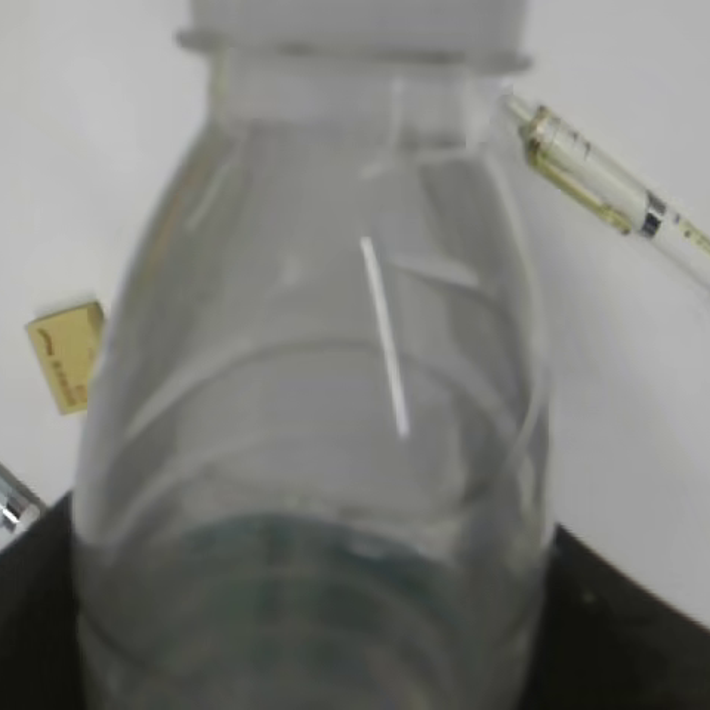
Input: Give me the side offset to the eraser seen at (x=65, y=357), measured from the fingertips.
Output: left 72 mm
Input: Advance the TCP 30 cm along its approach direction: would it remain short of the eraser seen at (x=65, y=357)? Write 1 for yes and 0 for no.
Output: 0
